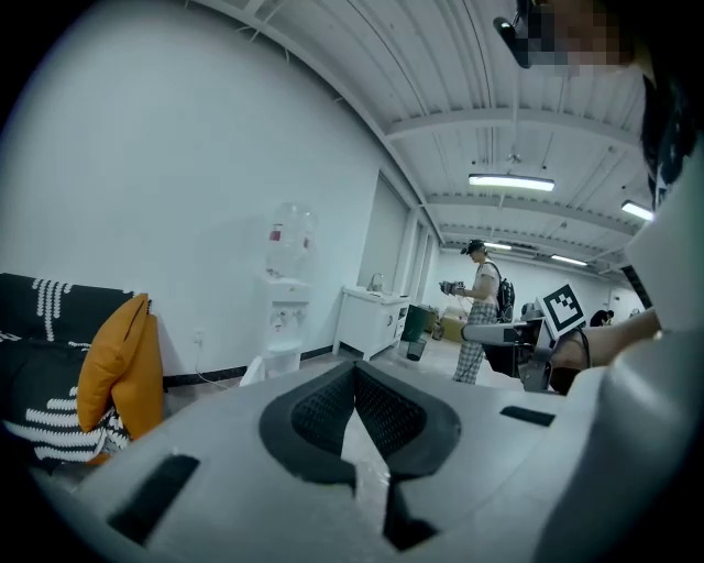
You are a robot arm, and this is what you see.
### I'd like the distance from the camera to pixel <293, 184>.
Roughly 47.0 in from the viewpoint.

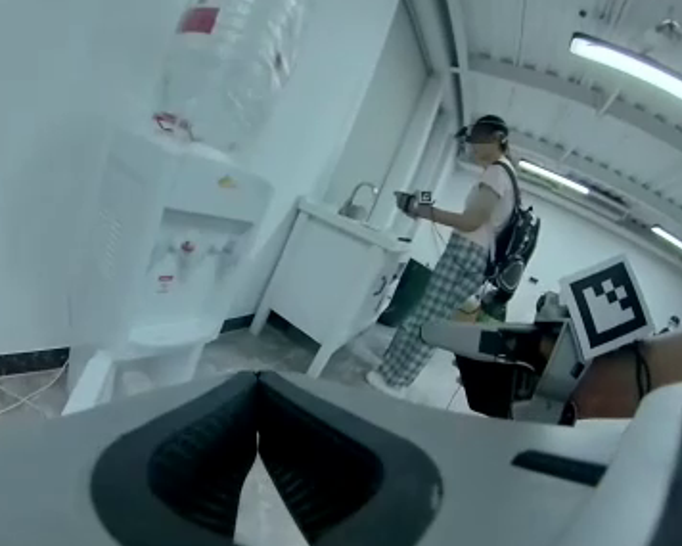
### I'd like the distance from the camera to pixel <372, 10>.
Roughly 47.2 in from the viewpoint.

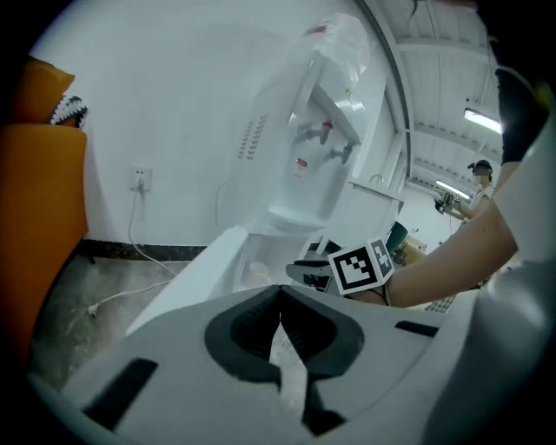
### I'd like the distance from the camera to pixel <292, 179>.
Roughly 12.0 in from the viewpoint.

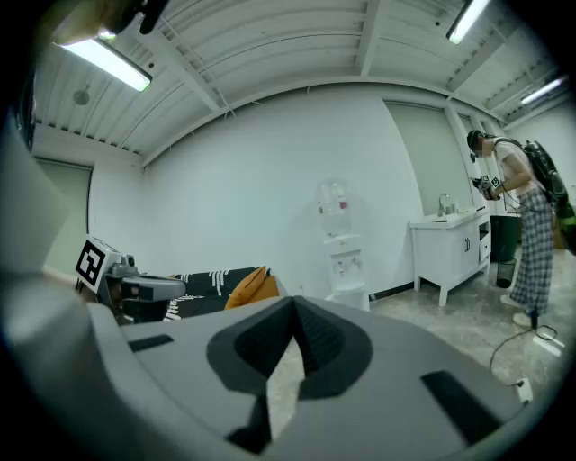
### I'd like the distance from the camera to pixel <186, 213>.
Roughly 65.0 in from the viewpoint.

